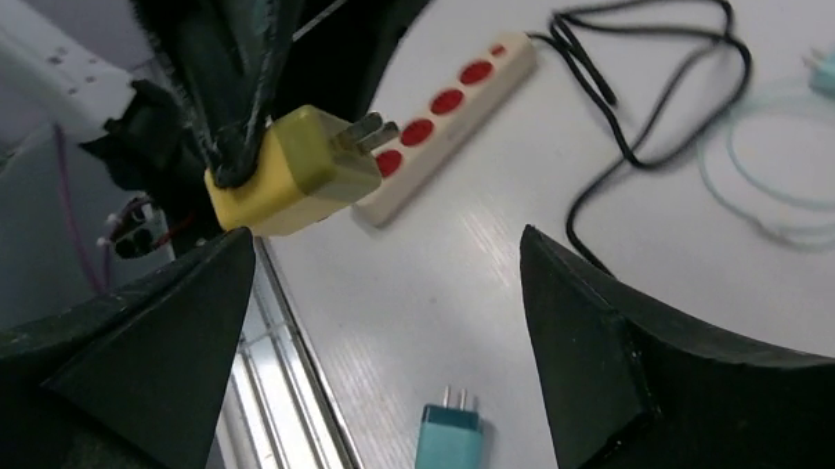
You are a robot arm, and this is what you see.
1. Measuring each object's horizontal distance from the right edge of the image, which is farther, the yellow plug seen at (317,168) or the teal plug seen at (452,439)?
The yellow plug.
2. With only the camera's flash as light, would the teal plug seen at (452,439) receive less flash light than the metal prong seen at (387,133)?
Yes.
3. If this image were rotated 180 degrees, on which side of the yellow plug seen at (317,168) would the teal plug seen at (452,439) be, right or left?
Left.
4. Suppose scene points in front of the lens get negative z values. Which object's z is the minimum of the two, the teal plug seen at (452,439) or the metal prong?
The teal plug.
